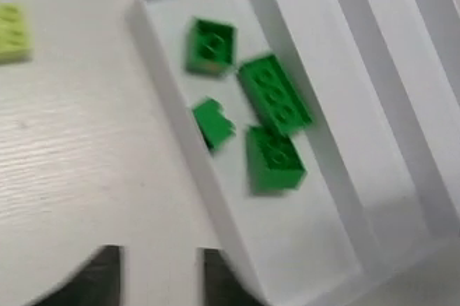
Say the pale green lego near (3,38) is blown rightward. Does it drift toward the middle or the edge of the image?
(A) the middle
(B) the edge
(A)
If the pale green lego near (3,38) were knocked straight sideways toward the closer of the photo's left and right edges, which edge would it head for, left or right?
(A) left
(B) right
(A)
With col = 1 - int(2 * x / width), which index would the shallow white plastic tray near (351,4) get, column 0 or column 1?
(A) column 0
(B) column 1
(A)
